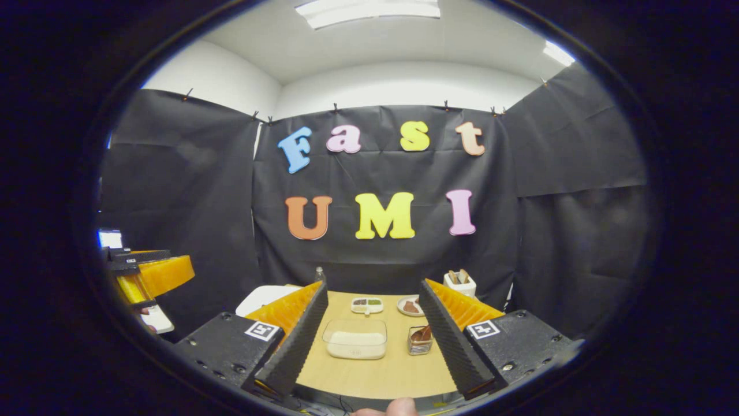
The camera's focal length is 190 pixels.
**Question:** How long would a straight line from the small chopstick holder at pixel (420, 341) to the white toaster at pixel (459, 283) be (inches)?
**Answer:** 16.6 inches.

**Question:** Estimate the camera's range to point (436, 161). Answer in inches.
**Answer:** 44.9 inches.

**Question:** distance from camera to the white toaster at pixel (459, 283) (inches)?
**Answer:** 29.7 inches.

